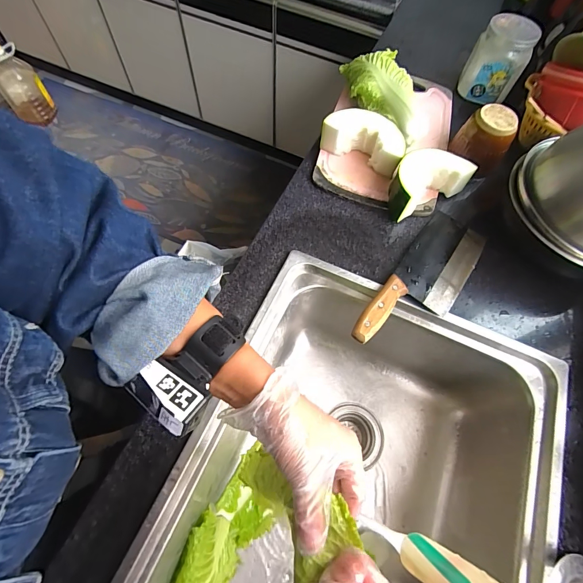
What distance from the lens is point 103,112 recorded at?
1.874m

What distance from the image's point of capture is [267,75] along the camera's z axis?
1.304 m

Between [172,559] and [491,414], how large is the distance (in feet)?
1.648

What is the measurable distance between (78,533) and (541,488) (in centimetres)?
55.7

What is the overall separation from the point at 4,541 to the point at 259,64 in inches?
57.47

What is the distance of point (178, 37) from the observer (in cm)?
131.8

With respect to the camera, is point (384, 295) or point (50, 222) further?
point (384, 295)

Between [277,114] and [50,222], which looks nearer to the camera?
[50,222]

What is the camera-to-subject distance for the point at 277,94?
1.358 m

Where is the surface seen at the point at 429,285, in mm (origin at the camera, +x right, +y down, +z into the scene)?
(216, -11, 537)

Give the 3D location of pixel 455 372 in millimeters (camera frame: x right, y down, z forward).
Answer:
(288, 141, 611)

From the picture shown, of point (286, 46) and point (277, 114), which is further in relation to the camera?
point (277, 114)

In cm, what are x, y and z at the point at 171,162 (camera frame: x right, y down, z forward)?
(-58.4, -63.2, 167.9)

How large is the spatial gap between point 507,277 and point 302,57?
40.65 inches

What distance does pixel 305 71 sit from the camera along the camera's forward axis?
1.195 meters

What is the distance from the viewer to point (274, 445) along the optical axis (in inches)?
10.45

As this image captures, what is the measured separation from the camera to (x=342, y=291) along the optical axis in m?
0.556

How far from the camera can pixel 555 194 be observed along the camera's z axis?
51.3 cm

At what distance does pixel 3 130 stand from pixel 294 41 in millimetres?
1181

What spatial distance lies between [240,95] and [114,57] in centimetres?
65.4

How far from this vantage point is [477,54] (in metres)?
0.712

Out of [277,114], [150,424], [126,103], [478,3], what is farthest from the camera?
[126,103]

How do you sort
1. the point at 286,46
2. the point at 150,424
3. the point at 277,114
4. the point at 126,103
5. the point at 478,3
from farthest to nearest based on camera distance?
the point at 126,103
the point at 277,114
the point at 286,46
the point at 478,3
the point at 150,424
